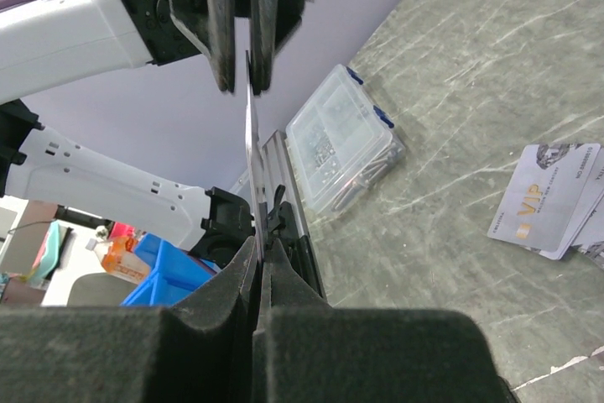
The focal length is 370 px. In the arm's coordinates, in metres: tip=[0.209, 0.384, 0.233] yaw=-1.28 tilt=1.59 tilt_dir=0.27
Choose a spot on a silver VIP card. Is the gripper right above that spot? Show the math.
Silver VIP card: at (552, 172)
Spot straight below the gripper: (522, 357)
Error right in the picture ≈ 0.078 m
Error up in the picture ≈ 0.114 m
Picture right, in the arm's axes = (cos(yaw), sin(yaw)) = (cos(-1.28), sin(-1.28)) = (0.287, -0.958)
Picture up, in the arm's axes = (-sin(yaw), cos(yaw)) = (0.958, 0.287)
Move = error right · picture right + error up · picture up = 0.078 · (0.287, -0.958) + 0.114 · (0.958, 0.287) = (0.132, -0.042) m
Target = tip + move = (0.209, 0.384) + (0.132, -0.042) = (0.341, 0.342) m
Distance to move = √(0.132² + (-0.042)²) = 0.139 m
Lined up (within 0.02 m)? 0.139 ≥ 0.02, so no
